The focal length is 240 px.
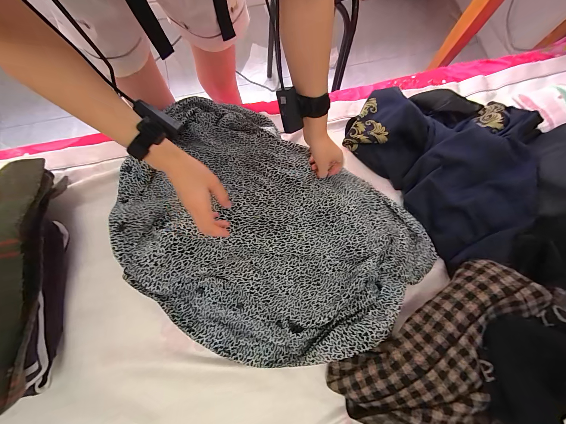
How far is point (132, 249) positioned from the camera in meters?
0.468

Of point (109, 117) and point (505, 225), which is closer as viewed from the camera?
point (109, 117)

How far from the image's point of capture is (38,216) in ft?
1.381

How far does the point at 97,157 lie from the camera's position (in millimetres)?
574

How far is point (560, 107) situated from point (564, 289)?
0.446 m

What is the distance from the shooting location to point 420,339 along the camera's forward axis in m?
0.409

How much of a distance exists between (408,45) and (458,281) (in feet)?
5.441

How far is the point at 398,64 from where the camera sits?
1518mm

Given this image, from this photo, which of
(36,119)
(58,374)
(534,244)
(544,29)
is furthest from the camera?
(36,119)

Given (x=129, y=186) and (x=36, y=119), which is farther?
(x=36, y=119)

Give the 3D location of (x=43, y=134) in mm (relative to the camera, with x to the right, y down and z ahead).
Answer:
(-1282, -416, 1270)

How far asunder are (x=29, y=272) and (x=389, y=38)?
1.977 metres

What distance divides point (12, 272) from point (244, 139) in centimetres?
44.8

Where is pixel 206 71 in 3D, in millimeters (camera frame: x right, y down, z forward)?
(-204, -377, 638)

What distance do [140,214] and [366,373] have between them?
0.510 m

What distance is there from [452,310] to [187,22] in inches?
29.43

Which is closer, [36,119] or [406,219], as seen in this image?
[406,219]

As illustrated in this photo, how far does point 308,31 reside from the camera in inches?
12.79

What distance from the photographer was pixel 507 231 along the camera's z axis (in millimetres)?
469

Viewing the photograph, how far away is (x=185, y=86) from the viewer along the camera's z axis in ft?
4.320

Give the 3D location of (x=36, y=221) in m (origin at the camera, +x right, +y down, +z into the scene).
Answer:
(-0.428, 0.016, 0.412)

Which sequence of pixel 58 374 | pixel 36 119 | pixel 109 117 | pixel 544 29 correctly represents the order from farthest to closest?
pixel 36 119, pixel 544 29, pixel 58 374, pixel 109 117

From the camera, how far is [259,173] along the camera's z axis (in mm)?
524
